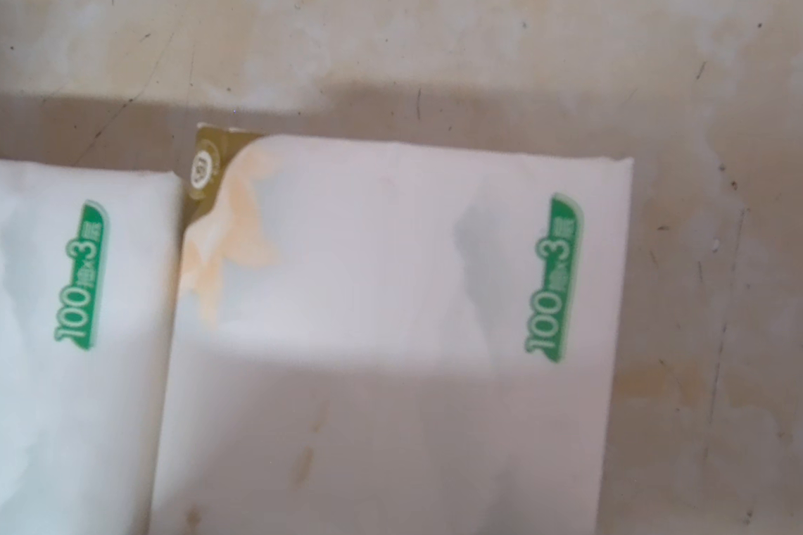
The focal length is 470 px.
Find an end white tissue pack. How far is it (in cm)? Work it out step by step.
Position in the image: (398, 300)
Endpoints: (162, 428), (599, 479)
Span in pixels = sqrt((599 - 162)**2 + (479 - 428)**2) = 440 px
Actual span ~ 8.4 cm
Depth = focal length * actual span / span in pixels = 470 * 8.4 / 440 = 9.0 cm
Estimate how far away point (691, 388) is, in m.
0.14
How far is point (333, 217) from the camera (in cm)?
9.2
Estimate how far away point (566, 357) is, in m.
0.09
